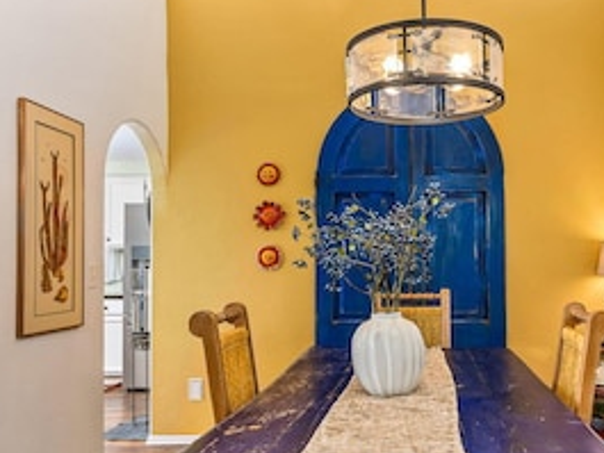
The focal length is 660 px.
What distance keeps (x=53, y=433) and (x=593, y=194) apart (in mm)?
3505

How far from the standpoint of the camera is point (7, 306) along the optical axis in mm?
2953

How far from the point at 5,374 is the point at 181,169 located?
205cm

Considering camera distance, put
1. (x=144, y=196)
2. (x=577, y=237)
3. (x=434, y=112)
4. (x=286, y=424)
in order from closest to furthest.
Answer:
(x=286, y=424) → (x=434, y=112) → (x=577, y=237) → (x=144, y=196)

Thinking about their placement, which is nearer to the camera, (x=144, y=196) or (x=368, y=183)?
(x=368, y=183)

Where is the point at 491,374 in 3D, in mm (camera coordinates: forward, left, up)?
(2615, -781, -604)

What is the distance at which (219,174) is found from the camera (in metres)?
4.63

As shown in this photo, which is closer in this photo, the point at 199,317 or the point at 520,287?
the point at 199,317

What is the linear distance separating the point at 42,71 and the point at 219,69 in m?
1.63

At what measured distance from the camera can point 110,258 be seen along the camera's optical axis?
7452mm

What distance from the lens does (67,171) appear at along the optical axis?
134 inches

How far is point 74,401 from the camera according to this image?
11.4ft

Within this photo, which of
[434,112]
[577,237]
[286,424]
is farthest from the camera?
[577,237]

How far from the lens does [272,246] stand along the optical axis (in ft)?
14.8

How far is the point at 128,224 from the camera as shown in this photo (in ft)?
20.8

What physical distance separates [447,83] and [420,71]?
10 cm

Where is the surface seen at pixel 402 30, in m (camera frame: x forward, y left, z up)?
(2.06, -0.32, 0.62)

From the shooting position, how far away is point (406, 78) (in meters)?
2.02

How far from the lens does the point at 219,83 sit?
467 cm

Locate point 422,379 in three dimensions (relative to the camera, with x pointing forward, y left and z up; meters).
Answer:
(2.51, -0.48, -0.59)

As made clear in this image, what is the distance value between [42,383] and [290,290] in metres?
1.76

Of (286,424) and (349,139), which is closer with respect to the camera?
(286,424)

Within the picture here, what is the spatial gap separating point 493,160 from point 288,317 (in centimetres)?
176
